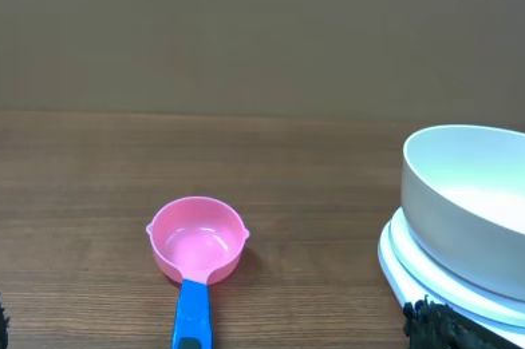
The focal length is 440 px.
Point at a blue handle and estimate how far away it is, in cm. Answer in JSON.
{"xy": [192, 333], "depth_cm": 27.3}
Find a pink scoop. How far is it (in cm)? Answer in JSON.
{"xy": [197, 230], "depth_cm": 36.9}
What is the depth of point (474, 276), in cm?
28.1
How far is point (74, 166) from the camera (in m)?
0.480
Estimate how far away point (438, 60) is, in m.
0.599
